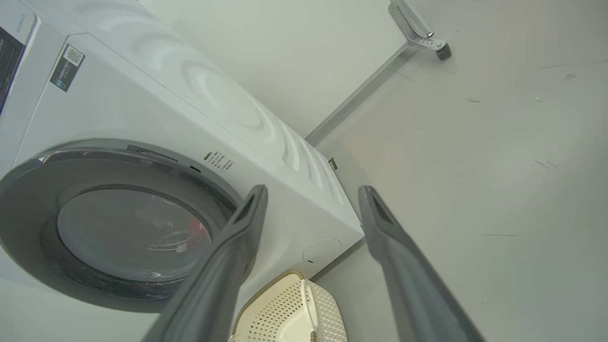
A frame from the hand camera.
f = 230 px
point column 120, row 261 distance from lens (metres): 0.546
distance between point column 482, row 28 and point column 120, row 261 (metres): 1.257
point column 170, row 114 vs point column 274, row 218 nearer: point column 170, row 114
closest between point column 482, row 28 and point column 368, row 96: point column 482, row 28
